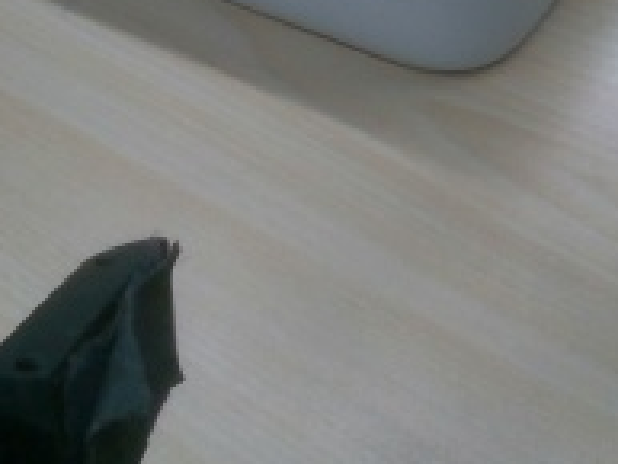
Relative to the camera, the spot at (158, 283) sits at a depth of 9.0 centimeters.
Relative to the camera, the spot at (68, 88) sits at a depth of 22.7 centimeters.
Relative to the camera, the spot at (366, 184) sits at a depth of 19.1 centimeters.
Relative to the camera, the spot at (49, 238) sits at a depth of 19.2 centimeters.
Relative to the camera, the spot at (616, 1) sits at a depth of 22.6 centimeters.
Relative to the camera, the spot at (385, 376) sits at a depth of 15.9 centimeters.
